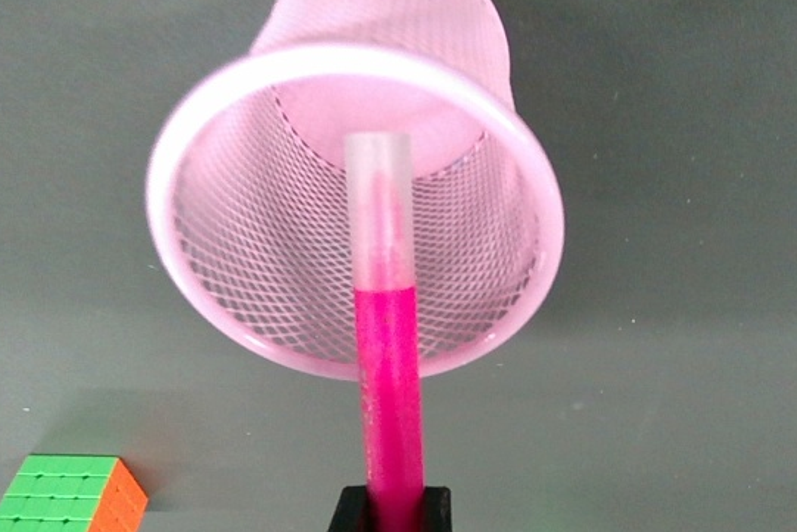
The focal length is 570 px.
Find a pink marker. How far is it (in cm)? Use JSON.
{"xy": [377, 156], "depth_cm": 12.2}
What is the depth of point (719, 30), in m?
0.181
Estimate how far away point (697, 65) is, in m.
0.189
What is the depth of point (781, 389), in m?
0.313
